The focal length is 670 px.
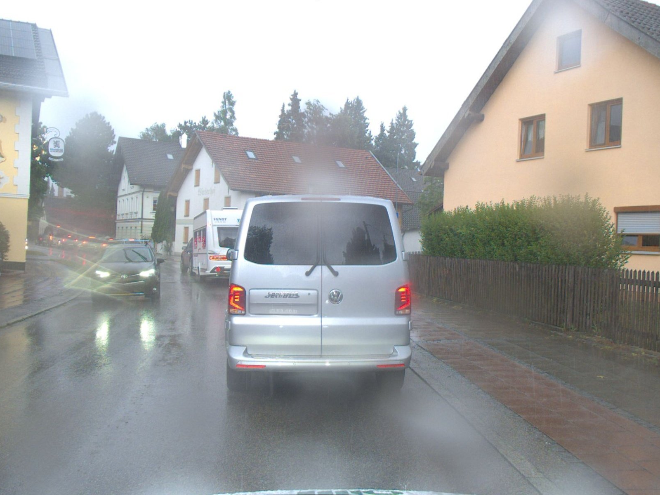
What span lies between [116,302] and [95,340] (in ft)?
25.1

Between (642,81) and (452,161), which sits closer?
(642,81)

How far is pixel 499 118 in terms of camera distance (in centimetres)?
2101

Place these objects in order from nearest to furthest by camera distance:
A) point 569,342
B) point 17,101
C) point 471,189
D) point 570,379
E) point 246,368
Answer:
point 246,368 < point 570,379 < point 569,342 < point 471,189 < point 17,101

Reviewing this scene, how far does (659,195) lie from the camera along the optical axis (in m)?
16.1

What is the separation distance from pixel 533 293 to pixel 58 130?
69.4 ft

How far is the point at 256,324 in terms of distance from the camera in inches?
244

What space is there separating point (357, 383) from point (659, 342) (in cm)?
476

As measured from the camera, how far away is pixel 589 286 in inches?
419

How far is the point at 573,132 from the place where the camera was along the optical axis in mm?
18381

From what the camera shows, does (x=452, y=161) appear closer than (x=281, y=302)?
No

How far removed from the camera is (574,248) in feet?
36.3

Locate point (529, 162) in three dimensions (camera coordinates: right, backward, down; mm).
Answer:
(5895, -19865, -2394)

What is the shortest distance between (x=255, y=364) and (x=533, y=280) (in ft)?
25.0

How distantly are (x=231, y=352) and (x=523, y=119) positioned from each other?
16.3m

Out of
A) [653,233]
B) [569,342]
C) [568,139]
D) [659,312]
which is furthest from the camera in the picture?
[568,139]

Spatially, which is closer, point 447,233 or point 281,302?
point 281,302

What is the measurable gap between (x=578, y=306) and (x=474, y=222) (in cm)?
462

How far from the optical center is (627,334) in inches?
375

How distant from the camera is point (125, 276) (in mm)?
17559

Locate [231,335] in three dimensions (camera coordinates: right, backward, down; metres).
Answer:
(-0.92, -6.15, 0.77)

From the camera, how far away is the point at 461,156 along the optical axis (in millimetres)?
22636

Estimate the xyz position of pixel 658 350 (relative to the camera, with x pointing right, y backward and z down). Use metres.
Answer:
(4.35, -8.94, 1.30)
